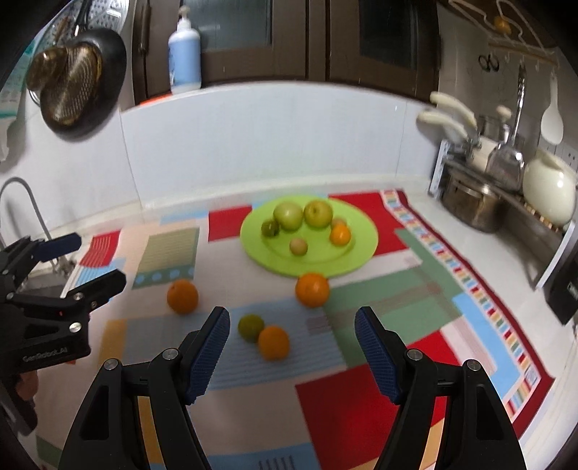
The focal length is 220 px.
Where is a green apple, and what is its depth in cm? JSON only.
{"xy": [318, 213], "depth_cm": 34.9}
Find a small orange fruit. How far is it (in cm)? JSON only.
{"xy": [181, 296], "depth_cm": 22.7}
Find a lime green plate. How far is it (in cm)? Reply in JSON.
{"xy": [324, 258], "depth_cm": 31.9}
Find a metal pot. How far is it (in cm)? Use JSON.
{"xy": [470, 199], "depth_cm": 37.9}
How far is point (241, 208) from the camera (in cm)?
41.8
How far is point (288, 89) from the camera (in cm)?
32.2
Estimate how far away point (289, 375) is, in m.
0.19
